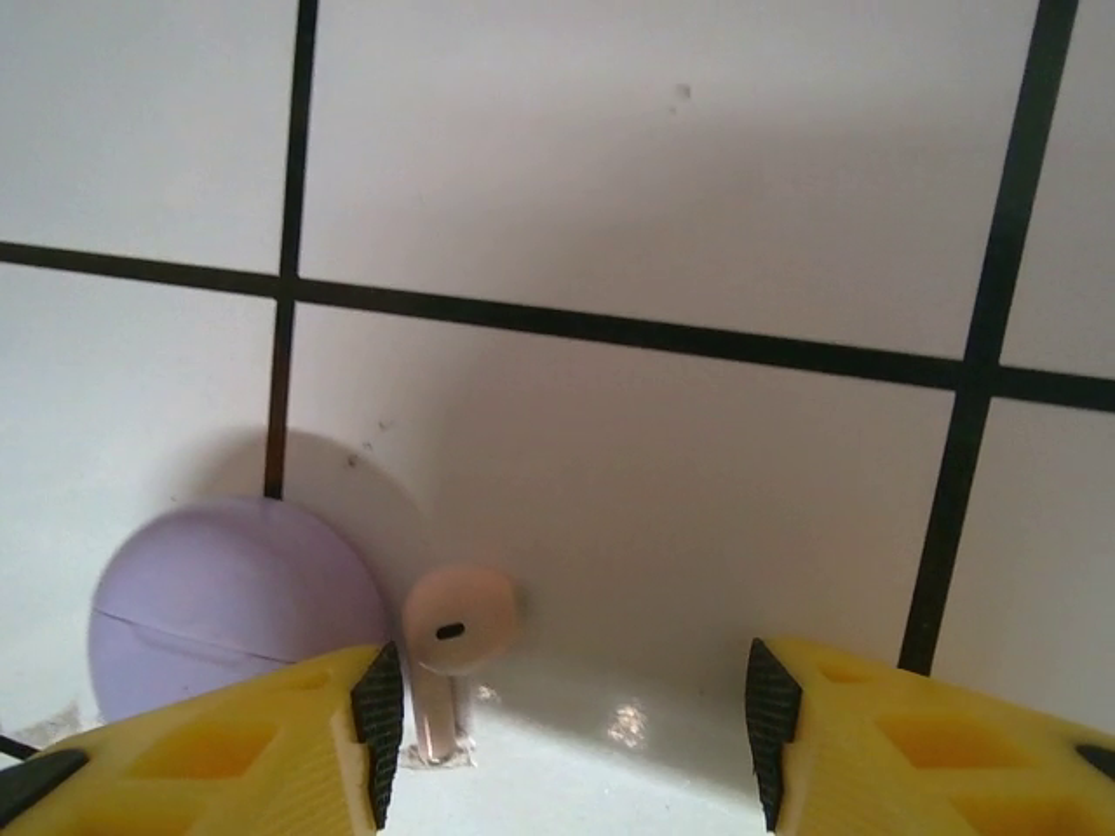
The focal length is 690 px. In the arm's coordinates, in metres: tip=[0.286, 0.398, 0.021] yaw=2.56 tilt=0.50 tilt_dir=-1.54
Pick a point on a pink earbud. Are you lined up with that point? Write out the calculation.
Pink earbud: at (459, 610)
Where the gripper would land: (590, 654)
Offset right in the image ≈ -0.016 m
Offset up in the image ≈ 0.008 m
Image right, in the arm's axes = (cos(yaw), sin(yaw)) = (cos(2.56), sin(2.56)) = (-0.836, 0.549)
Image up, in the arm's axes = (-sin(yaw), cos(yaw)) = (-0.549, -0.836)
Move = offset right * image right + offset up * image up = -0.016 * (-0.836, 0.549) + 0.008 * (-0.549, -0.836) = (0.009, -0.015) m
New position = tip + move = (0.286, 0.398) + (0.009, -0.015) = (0.295, 0.383) m
Distance to move = sqrt(0.009^2 + (-0.015)^2) = 0.017 m
Lined up (within 0.02 m)? 0.017 < 0.02, so yes
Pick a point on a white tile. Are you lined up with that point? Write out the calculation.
White tile: at (753, 166)
Where the gripper would land: (590, 654)
Offset right in the image ≈ 0.024 m
Offset up in the image ≈ 0.067 m
Image right, in the arm's axes = (cos(yaw), sin(yaw)) = (cos(2.56), sin(2.56)) = (-0.836, 0.549)
Image up, in the arm's axes = (-sin(yaw), cos(yaw)) = (-0.549, -0.836)
Move = offset right * image right + offset up * image up = 0.024 * (-0.836, 0.549) + 0.067 * (-0.549, -0.836) = (-0.057, -0.043) m
New position = tip + move = (0.286, 0.398) + (-0.057, -0.043) = (0.229, 0.355) m
Distance to move = sqrt((-0.057)^2 + (-0.043)^2) = 0.071 m
Lined up (within 0.02 m)? 0.071 >= 0.02, so no
